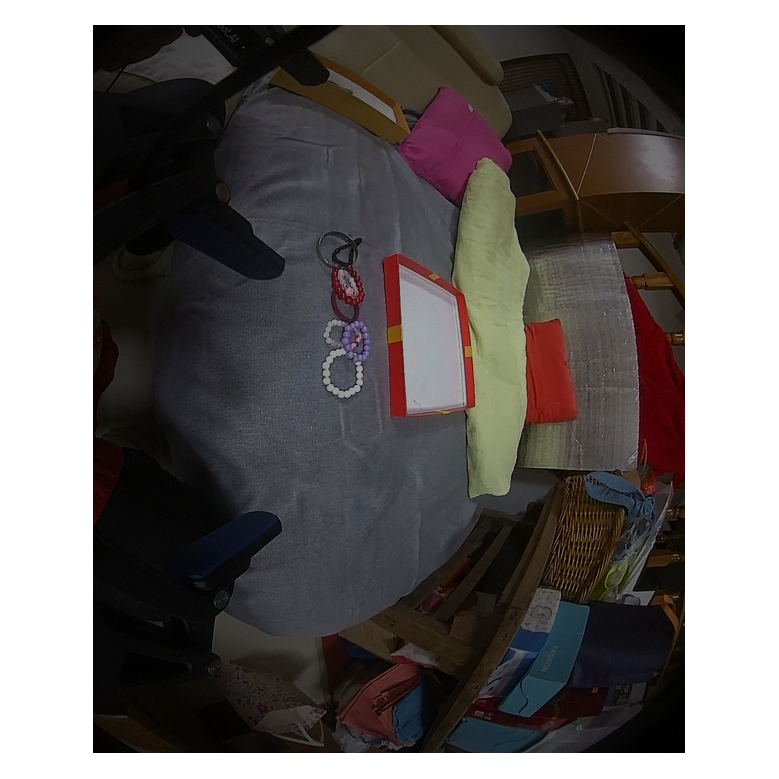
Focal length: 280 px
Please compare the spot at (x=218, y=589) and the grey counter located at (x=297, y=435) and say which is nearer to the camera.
The spot at (x=218, y=589).
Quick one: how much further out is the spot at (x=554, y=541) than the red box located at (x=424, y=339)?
8.0 cm.
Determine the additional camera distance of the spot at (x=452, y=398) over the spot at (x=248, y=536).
49.1 cm.
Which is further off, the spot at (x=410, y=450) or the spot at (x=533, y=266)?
The spot at (x=533, y=266).
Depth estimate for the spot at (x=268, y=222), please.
29.7 cm.
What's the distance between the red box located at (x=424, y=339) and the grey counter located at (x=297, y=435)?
30.5 cm.
